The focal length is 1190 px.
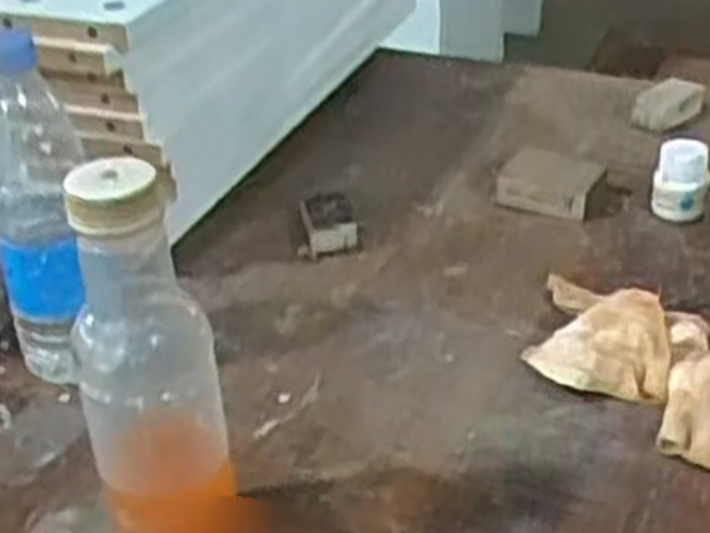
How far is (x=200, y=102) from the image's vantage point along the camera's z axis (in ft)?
2.798

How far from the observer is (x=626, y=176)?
0.902 metres

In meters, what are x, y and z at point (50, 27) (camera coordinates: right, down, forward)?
(-0.184, -0.144, 0.733)

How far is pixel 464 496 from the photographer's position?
0.618 meters

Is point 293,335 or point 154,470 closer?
point 154,470

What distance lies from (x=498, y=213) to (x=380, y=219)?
0.086m

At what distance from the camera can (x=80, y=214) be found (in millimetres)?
488

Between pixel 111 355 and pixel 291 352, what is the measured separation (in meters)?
0.210

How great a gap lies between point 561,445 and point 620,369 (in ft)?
0.189

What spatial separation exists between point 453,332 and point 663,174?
212 mm

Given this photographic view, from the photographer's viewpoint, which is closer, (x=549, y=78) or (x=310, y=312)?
(x=310, y=312)

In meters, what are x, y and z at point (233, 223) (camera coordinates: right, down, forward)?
(-0.086, -0.030, 0.853)

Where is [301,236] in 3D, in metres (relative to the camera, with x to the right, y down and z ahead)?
(-0.037, -0.021, 0.842)

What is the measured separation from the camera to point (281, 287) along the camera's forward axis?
799 mm

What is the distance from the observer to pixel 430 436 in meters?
0.654

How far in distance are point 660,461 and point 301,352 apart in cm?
22.8

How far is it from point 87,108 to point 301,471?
28.0 centimetres

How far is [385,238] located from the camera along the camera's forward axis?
848mm

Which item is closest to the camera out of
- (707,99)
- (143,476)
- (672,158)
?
(143,476)

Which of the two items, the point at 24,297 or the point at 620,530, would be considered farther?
the point at 24,297

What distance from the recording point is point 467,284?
2.593 feet

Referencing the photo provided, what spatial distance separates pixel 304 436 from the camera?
2.168ft

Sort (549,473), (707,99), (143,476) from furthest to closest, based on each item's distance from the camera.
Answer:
(707,99), (549,473), (143,476)
